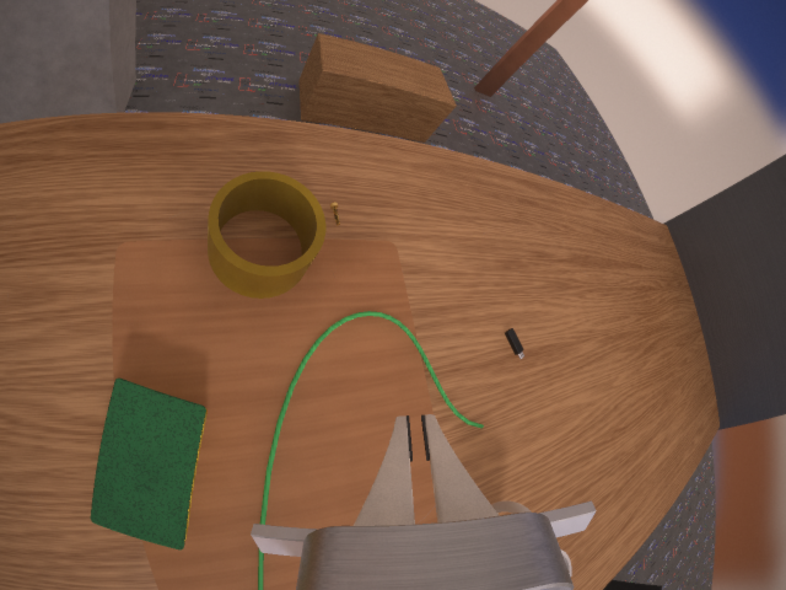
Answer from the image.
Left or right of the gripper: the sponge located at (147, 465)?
left

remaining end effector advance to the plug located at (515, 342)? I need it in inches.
8 inches

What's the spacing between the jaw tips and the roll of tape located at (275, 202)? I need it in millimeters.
217 millimeters

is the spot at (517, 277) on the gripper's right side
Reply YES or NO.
YES

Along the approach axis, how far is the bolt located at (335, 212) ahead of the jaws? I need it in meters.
0.20 meters

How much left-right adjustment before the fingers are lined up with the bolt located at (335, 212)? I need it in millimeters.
left by 62 millimeters

